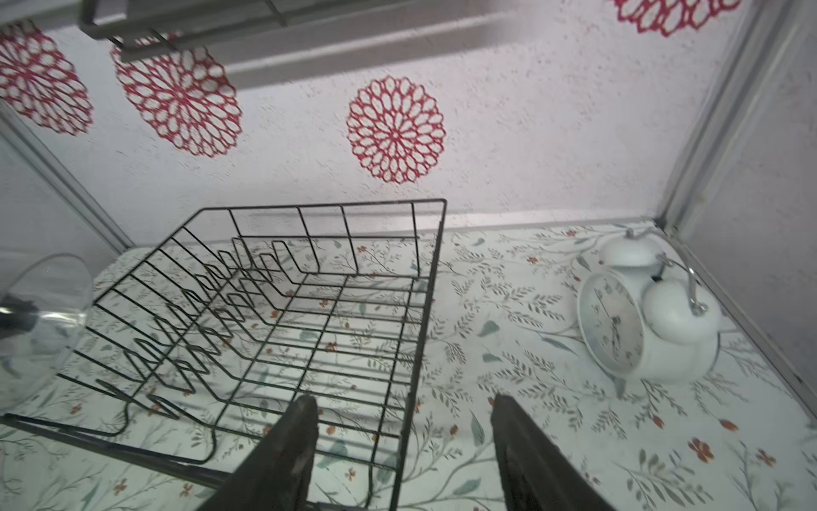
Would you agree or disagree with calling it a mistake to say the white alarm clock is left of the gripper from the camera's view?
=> agree
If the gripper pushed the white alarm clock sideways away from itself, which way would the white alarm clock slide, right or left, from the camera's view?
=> right
